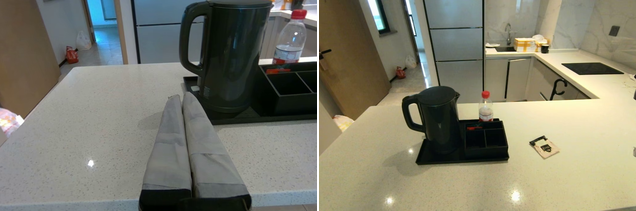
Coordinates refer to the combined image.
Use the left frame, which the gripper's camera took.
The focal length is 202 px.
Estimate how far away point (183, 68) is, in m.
0.750
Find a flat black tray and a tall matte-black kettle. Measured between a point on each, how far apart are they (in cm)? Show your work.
Flat black tray: at (274, 118), depth ≈ 47.0 cm
Tall matte-black kettle: at (230, 54), depth ≈ 43.3 cm
Offset in the image plane ≈ 17.9 cm
Depth offset = 47.0 − 43.3 = 3.7 cm
Distance = √(offset in the image plane² + depth offset²) = √(17.9² + 3.7²) = 18.3 cm
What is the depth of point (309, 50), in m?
1.571
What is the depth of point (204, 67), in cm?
48.3
